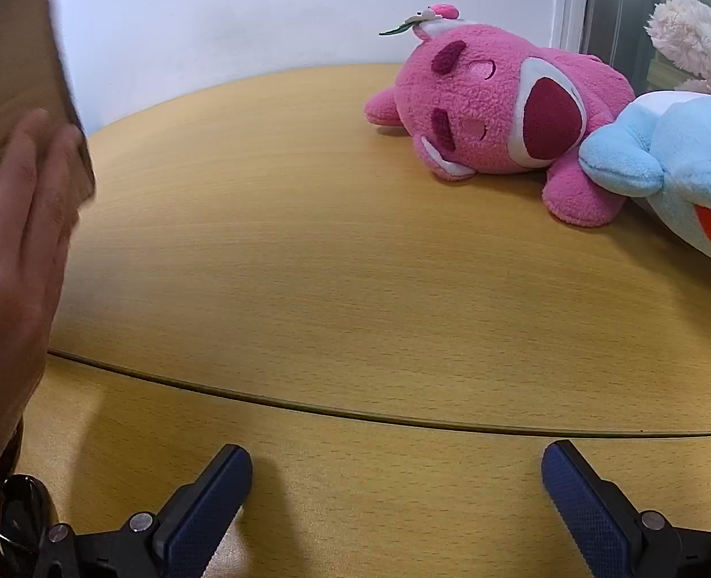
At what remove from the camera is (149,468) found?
0.11 metres

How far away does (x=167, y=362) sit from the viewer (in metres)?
0.14

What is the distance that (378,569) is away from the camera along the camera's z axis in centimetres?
8.1

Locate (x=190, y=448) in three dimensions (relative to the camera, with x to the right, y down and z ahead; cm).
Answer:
(-6.7, 5.9, 11.6)

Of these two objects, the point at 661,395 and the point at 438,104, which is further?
the point at 438,104

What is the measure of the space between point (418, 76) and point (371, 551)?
0.851 feet

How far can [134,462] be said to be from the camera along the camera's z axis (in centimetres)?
11.3

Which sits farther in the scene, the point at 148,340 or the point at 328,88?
the point at 328,88

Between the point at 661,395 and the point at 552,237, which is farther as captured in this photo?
the point at 552,237

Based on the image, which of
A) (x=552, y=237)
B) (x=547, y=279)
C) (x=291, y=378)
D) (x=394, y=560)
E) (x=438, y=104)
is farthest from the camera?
(x=438, y=104)

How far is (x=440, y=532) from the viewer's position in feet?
0.29

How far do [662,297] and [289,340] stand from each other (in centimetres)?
19.1

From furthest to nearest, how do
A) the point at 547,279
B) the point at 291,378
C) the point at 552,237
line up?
the point at 552,237 > the point at 547,279 > the point at 291,378

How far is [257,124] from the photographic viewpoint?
14.55 inches

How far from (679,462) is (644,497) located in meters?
0.03

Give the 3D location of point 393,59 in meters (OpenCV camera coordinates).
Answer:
(0.068, -0.536, 0.685)

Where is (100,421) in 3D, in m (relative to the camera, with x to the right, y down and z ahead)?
(-0.126, 0.056, 0.128)

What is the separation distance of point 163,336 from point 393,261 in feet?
0.39

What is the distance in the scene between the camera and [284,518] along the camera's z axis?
9.6cm

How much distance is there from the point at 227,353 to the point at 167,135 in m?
0.44

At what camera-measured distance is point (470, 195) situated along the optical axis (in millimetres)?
207

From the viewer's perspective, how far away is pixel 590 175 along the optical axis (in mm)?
167

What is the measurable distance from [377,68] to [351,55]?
17.5 cm
